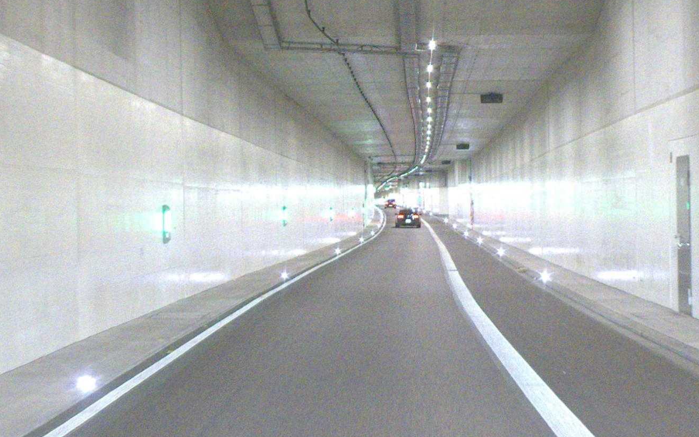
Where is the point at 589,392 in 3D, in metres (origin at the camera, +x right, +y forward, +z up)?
(1.98, 14.92, -1.42)

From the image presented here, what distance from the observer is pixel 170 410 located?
14.1 m

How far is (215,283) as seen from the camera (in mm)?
32129

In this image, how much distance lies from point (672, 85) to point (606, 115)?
10198mm

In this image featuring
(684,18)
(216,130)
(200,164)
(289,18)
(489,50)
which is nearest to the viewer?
(684,18)

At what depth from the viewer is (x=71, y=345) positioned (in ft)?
60.5

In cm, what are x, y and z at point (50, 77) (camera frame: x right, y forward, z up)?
(-294, 1798, 138)

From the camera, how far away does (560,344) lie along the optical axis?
1985 cm

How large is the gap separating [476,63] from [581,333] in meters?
24.0

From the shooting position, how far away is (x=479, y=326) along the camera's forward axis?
23126 mm

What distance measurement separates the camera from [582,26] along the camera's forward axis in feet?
120

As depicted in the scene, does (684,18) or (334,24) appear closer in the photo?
(684,18)

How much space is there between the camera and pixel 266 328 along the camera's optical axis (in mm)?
23471

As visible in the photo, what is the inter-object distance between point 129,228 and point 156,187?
8.93 feet

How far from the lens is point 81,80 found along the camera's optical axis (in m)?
19.7

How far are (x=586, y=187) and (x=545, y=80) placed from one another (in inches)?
375

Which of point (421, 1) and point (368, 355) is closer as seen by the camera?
point (368, 355)

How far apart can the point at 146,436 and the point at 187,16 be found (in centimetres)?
1782

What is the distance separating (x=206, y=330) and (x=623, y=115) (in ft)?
45.8

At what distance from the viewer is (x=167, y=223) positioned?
26014 mm

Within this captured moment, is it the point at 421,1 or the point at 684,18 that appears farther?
the point at 421,1

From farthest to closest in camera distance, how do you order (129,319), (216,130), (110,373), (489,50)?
(489,50) → (216,130) → (129,319) → (110,373)

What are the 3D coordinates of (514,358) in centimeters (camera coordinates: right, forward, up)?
(167, 1831, -140)
